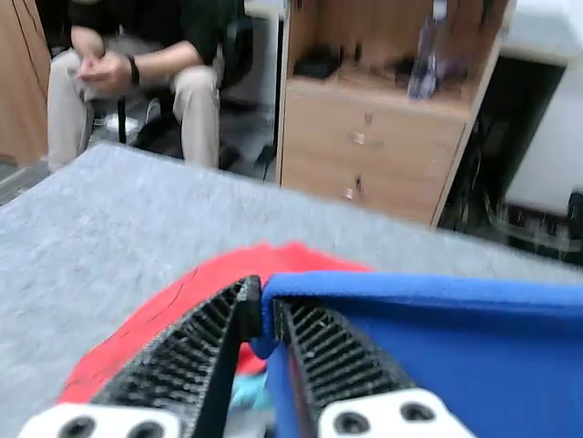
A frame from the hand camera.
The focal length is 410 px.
**From the camera's point of view, which is nearer: the spot at (179, 274) or the wooden cabinet at (373, 147)? Answer in a sentence.**
The spot at (179, 274) sits closer.

**From the camera's point of view, which is nearer: the spot at (224, 307) or the spot at (116, 220)? Tell me briefly.**
the spot at (224, 307)

**Distance of the spot at (110, 195) from the lens? A rough figure will do. Answer in a sentence.**
It's 0.54 metres away.

**Camera distance of the spot at (42, 238)? A rough figure will do. Tell me briefly.**
0.48 metres or so.

**The spot at (58, 122) or the spot at (75, 414), which one's closer? Tell me briefly.**
Should be the spot at (75, 414).

**Give the 3D distance separating the spot at (58, 122) and the wooden cabinet at (373, 147). A rough figure will do. Tell me briefly.**
Straight line: 0.92 metres.

**What is the distance between the spot at (116, 220) and the spot at (42, 238), measured point to point? A rough figure will do. Answer in a sentence.**
That's roughly 0.08 metres.

